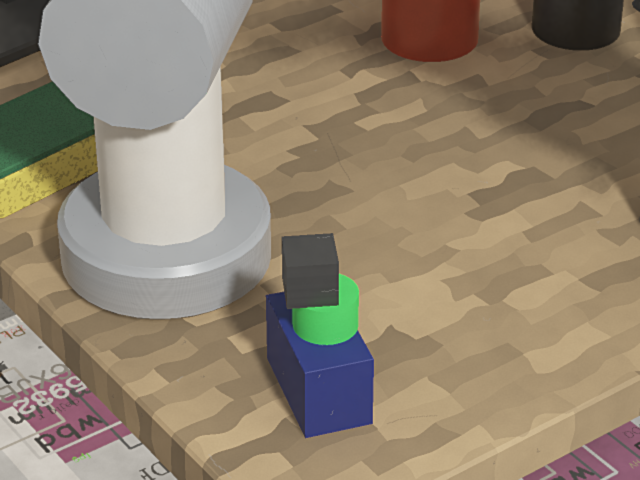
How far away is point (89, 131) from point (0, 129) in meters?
0.053

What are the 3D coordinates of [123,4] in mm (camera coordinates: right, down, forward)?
(-96, -115, 954)

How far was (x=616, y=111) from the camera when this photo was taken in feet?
4.044

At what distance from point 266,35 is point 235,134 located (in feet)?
0.410

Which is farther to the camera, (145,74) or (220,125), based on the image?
(220,125)

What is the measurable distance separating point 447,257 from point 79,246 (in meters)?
0.209

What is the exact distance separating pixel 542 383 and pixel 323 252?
5.70 inches

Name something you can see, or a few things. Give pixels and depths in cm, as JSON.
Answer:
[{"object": "block", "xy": [319, 375], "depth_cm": 95.8}]

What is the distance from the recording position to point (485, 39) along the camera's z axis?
1.307 meters

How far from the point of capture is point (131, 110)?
98.9 cm

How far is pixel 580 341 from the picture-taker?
104.3 centimetres

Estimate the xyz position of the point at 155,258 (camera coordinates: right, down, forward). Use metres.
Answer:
(-0.088, 0.010, 1.045)

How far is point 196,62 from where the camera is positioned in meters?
0.964

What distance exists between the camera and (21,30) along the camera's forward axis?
1297mm

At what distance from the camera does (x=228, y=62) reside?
1283mm

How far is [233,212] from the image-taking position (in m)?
1.080

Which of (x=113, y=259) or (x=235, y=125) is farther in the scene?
(x=235, y=125)
